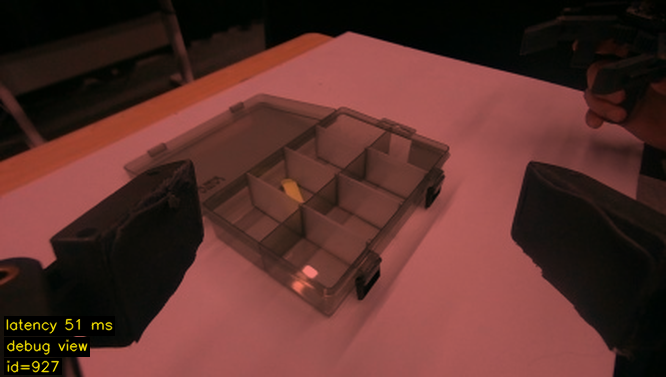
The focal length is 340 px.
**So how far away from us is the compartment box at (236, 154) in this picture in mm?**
About 379mm.

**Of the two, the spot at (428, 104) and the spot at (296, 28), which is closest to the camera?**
The spot at (428, 104).

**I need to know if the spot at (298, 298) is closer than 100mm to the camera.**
No.

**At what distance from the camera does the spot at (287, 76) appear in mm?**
About 541mm.

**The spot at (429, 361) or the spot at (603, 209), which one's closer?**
The spot at (603, 209).

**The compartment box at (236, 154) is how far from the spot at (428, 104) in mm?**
About 271mm.

